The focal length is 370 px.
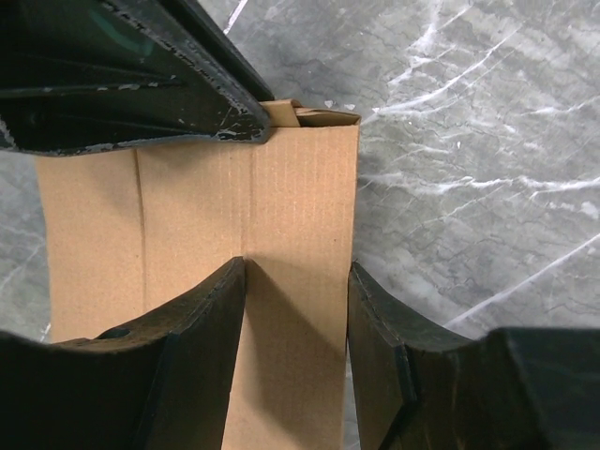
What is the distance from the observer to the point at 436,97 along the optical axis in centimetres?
17.8

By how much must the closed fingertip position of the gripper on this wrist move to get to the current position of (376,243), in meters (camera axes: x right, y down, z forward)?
(0.040, -0.008, 0.037)

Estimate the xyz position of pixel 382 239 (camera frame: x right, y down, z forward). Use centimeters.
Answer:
(3.8, 0.8, 18.6)

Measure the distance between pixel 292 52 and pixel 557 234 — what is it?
157mm

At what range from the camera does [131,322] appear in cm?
8.4

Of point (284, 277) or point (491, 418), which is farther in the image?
point (284, 277)

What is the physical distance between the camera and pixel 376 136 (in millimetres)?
184

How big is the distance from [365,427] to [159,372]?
0.06 metres

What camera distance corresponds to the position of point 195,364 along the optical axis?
85 mm

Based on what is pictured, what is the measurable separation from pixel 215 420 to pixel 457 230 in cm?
13.5

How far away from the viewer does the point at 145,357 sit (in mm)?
60

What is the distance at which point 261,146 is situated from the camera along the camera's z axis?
14.1 centimetres

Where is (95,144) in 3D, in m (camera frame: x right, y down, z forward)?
(-0.069, -0.026, 0.120)

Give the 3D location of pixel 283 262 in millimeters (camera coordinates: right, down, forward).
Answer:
(-9, 15, 143)

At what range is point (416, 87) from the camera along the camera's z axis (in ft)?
0.59

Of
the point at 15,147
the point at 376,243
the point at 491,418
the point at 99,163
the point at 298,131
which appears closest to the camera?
the point at 491,418

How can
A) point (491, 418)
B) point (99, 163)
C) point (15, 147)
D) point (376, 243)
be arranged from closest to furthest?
point (491, 418) < point (15, 147) < point (99, 163) < point (376, 243)

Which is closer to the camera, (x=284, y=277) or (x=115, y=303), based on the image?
(x=284, y=277)

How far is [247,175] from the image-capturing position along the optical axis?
144 mm

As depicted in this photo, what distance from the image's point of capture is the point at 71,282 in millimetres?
171

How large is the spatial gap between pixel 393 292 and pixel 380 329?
110 mm

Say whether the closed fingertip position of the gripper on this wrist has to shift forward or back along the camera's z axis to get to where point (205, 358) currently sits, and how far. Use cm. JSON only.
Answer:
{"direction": "back", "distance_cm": 5.7}

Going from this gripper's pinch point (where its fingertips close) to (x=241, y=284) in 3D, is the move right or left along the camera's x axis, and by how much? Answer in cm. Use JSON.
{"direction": "left", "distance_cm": 1.9}

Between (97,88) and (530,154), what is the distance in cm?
17.7

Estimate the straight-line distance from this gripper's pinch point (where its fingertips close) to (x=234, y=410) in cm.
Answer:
6.4

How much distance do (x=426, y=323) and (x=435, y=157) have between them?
116 millimetres

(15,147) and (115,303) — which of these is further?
(115,303)
